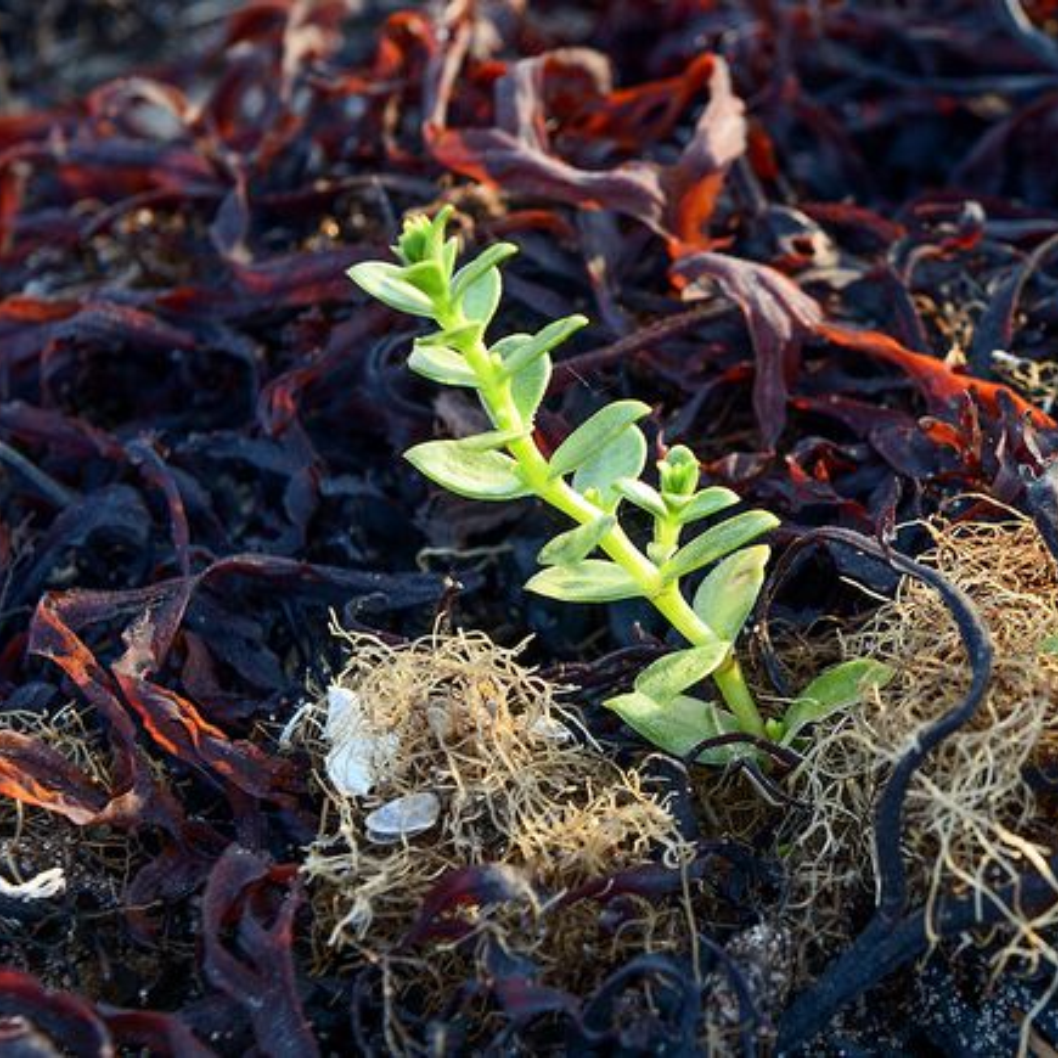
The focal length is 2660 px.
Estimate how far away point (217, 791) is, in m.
0.42
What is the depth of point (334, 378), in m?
0.50
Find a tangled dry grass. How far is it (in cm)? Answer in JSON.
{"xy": [981, 769], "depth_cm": 38.6}
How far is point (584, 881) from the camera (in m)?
0.40
